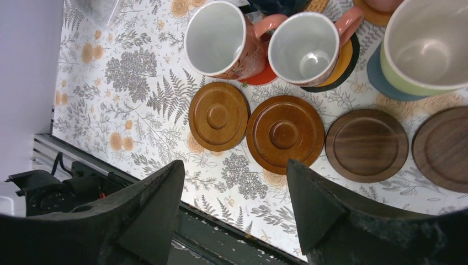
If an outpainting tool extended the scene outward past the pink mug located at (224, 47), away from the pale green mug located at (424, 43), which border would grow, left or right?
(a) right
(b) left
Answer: (b)
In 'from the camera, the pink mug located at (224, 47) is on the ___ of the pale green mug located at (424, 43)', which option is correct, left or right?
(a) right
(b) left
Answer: (b)
